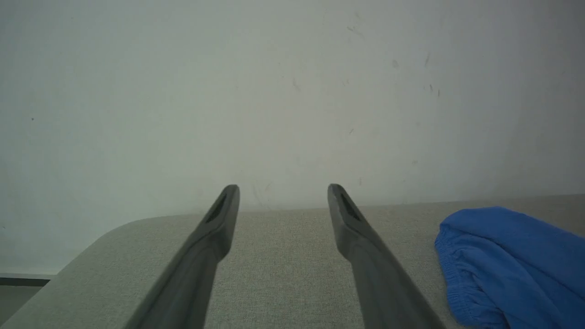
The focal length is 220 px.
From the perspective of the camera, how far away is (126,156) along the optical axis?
1.790 ft

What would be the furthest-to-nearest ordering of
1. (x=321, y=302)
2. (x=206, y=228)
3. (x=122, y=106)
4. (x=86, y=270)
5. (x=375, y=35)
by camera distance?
(x=122, y=106) > (x=375, y=35) > (x=86, y=270) > (x=321, y=302) > (x=206, y=228)

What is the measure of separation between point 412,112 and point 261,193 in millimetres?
403

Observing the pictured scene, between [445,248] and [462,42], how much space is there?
0.40 meters

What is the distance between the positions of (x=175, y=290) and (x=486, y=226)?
0.31 meters

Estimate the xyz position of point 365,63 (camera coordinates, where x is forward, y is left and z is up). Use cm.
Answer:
(44.6, -14.9, 19.0)

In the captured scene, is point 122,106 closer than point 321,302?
No

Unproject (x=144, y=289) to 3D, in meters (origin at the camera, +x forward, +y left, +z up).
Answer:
(0.285, 0.190, -0.171)

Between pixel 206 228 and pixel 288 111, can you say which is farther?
pixel 288 111

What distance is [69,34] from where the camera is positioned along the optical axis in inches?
17.14

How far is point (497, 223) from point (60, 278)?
0.59 m

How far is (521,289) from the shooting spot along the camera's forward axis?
17.5 centimetres

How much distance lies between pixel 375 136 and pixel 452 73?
195mm

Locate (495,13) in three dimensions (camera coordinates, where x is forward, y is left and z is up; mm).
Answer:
(399, -389, 276)

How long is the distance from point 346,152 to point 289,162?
0.14m

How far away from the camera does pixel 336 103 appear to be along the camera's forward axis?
1.577ft

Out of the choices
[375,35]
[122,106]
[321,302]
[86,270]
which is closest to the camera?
[321,302]

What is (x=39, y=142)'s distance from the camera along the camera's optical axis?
1.736ft

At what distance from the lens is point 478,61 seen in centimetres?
43.6

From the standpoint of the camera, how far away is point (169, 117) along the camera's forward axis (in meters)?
0.50

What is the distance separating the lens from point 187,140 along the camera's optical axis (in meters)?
0.53

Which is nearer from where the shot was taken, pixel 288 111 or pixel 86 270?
pixel 86 270

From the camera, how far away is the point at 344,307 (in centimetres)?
23.1
